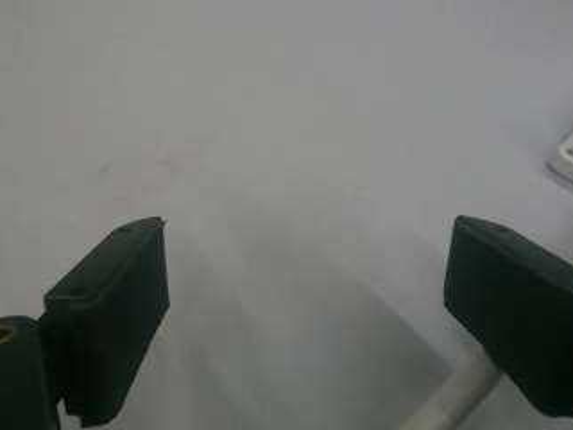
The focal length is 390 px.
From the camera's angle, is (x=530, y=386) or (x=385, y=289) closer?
(x=530, y=386)

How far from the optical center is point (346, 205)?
0.453 feet

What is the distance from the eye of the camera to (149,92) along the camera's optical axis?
17.1 cm

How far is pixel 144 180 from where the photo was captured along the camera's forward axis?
0.461ft

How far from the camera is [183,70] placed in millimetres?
182

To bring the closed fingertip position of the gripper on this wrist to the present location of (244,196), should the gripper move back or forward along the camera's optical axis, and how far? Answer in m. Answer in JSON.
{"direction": "forward", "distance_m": 0.026}

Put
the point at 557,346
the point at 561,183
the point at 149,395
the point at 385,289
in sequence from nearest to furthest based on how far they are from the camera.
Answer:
the point at 557,346 → the point at 149,395 → the point at 385,289 → the point at 561,183

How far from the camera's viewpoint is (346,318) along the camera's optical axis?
0.372 ft

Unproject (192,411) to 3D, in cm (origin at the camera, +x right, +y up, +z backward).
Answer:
(-2.4, -4.9, -9.6)

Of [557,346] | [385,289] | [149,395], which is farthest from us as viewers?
[385,289]

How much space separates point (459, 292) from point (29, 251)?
4.92 inches

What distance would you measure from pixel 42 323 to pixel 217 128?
113 millimetres

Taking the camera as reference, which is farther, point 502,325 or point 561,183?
point 561,183

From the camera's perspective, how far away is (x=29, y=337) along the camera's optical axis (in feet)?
0.180

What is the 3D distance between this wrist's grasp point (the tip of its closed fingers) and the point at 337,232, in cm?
2.4

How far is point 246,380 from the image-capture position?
101 millimetres

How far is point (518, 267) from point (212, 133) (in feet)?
0.391

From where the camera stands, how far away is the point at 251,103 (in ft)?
0.556

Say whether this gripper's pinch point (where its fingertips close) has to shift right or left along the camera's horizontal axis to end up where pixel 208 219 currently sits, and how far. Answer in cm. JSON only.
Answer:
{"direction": "left", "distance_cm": 2.8}

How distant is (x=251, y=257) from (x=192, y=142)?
5.8 cm

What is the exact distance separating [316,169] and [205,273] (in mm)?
58

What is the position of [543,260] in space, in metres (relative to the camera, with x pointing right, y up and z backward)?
(0.046, -0.008, -0.072)

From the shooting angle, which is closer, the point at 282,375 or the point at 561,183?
the point at 282,375

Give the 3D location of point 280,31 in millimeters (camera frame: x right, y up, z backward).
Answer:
(-4, 98, -206)

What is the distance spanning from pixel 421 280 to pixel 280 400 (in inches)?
2.20

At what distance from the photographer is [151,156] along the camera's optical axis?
148 mm

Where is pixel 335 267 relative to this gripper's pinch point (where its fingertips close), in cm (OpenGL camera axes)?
(1.3, -1.0, -1.0)
